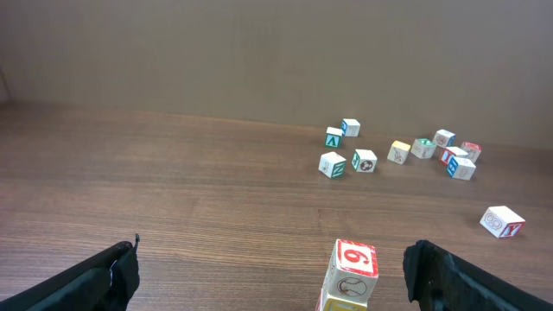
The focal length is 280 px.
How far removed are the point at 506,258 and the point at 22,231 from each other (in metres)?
0.57

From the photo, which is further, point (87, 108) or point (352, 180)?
point (87, 108)

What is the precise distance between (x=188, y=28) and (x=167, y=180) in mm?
306

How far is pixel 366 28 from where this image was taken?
1.755 feet

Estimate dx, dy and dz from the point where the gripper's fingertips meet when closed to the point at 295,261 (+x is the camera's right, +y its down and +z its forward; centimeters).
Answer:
(2.2, 8.2, 21.2)

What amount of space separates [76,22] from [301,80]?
17.45 inches

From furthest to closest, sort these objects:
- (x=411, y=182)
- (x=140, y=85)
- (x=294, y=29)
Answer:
(x=140, y=85) > (x=294, y=29) > (x=411, y=182)

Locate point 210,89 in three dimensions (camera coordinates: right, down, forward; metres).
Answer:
(-0.141, -0.141, 0.591)

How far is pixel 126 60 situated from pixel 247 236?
455mm

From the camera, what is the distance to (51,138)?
0.47 m

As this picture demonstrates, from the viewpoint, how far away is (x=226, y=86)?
58.8cm

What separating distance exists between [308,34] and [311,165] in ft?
0.84

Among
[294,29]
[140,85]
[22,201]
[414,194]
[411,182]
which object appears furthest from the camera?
[140,85]

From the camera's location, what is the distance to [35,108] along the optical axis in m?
0.56

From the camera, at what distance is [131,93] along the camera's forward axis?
23.38 inches

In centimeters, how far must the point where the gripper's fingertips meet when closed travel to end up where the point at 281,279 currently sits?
21.2

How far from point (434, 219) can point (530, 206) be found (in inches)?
7.75

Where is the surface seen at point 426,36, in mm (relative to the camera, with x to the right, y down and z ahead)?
(292, -233, 542)

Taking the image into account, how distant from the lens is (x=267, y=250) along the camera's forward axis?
31.6 centimetres

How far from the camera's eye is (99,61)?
1.836ft

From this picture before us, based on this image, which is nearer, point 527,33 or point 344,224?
point 344,224

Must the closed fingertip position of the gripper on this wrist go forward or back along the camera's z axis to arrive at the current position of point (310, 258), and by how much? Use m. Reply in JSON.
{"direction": "forward", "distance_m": 0.218}

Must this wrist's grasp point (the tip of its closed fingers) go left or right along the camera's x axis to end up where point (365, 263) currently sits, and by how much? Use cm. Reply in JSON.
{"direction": "right", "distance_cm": 6.5}

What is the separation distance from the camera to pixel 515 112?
62.5 cm

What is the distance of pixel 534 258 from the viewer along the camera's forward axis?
1.151ft

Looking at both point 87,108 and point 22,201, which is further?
point 87,108

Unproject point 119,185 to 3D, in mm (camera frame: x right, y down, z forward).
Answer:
(-217, 40, 384)
